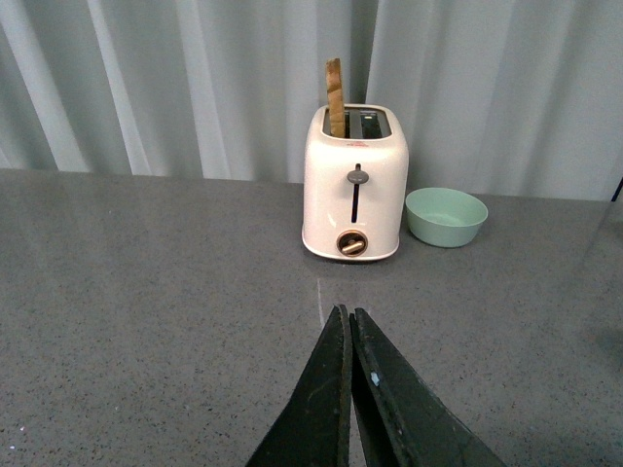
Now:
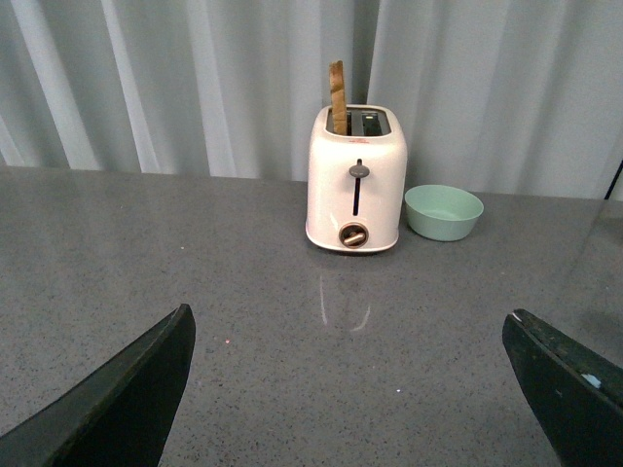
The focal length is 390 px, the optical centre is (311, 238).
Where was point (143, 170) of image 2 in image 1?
[134, 172]
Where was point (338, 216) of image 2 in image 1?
[336, 223]
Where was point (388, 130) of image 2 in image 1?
[388, 132]
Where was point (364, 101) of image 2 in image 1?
[363, 100]
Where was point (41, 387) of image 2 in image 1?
[16, 414]
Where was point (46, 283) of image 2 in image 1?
[27, 296]
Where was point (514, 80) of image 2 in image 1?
[519, 78]
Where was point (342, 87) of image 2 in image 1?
[339, 86]
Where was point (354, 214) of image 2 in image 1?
[353, 221]
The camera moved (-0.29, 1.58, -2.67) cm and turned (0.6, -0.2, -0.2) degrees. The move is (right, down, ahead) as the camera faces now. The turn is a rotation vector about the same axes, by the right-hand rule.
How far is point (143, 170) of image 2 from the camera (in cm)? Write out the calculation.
Match in image 1: (134, 172)
Lens distortion: small
With the camera's turn undone = (134, 172) rotated by (-0.6, 0.2, 0.2) degrees = (136, 176)
Shift in x = 136 - 143 = -7 px, too small to triangulate
Estimated depth ~ 82.1 cm
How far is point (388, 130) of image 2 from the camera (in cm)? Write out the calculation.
Match in image 1: (388, 132)
Lens distortion: small
With the camera's turn undone = (388, 132) rotated by (-0.6, 0.2, 0.2) degrees = (390, 137)
Shift in y = 137 - 130 = 7 px, too small to triangulate
Estimated depth ~ 54.0 cm
